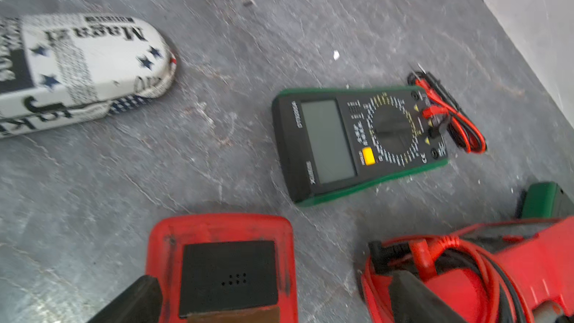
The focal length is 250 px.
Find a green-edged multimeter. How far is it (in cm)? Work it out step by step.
Location: (361, 142)
Edges: (352, 88), (374, 185)
Apparent size = sqrt((374 - 352)**2 + (185 - 88)**2) = 99 px
Real size ~ 8.0 cm
Distance from the camera = focal length * real size / apparent size = 250 * 8.0 / 99 = 20.2 cm
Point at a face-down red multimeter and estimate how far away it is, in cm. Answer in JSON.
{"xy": [224, 229], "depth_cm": 14.4}
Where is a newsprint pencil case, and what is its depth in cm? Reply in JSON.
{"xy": [38, 66], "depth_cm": 13.1}
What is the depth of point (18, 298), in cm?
13.3
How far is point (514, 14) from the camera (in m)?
0.399
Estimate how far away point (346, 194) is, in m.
0.196
